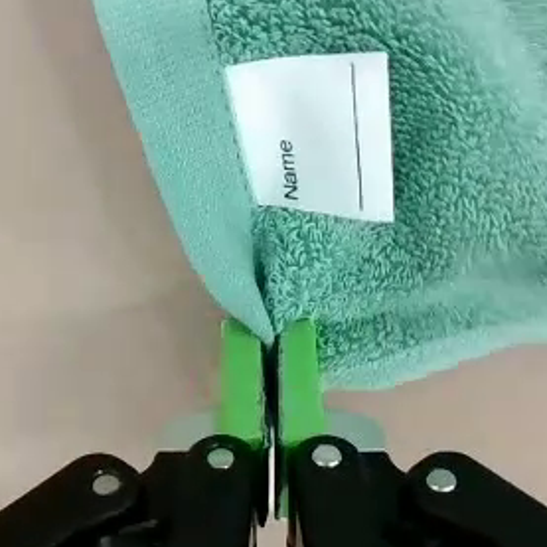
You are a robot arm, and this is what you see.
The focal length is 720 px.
Quick one: is the white name label at (311, 137) under 4.7 cm wide? Yes or no?

yes

Estimate the camera's range to the white name label at (311, 137). A rough figure will do.

approx. 13 cm

How far back from the lens is the towel at (496, 2)? A rough figure will do.

approx. 14 cm

